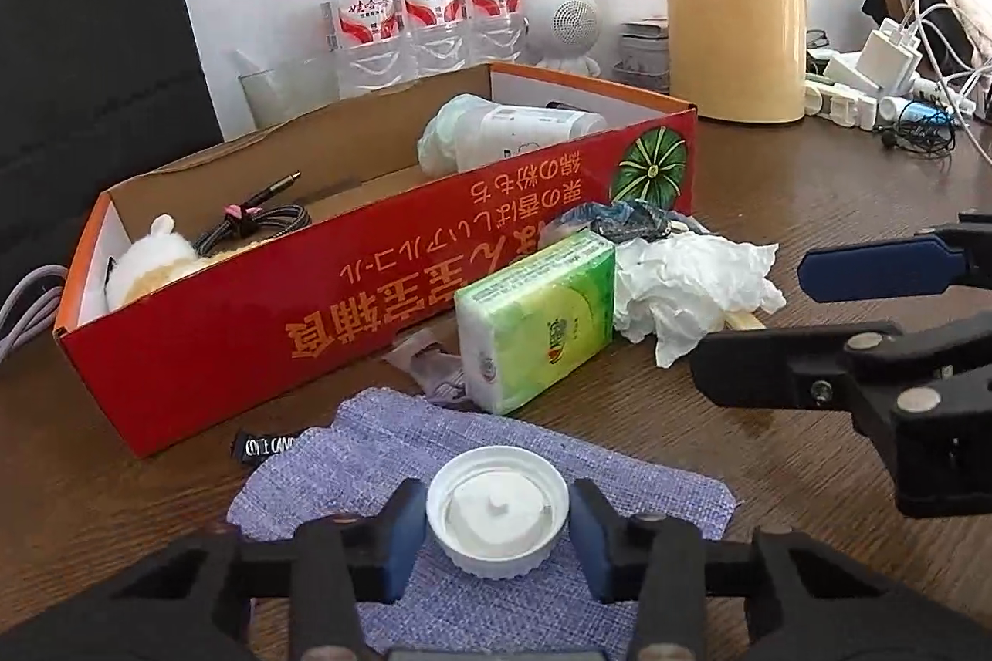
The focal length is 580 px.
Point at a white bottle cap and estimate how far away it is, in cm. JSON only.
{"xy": [499, 514], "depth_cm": 14.7}
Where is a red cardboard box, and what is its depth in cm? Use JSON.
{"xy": [363, 290], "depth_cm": 23.5}
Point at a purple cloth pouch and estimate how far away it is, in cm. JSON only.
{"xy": [451, 428], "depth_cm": 20.1}
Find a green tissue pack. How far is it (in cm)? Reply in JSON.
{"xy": [541, 325], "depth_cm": 20.1}
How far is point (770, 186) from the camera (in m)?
0.36
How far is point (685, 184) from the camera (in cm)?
30.8
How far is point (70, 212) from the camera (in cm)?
33.3
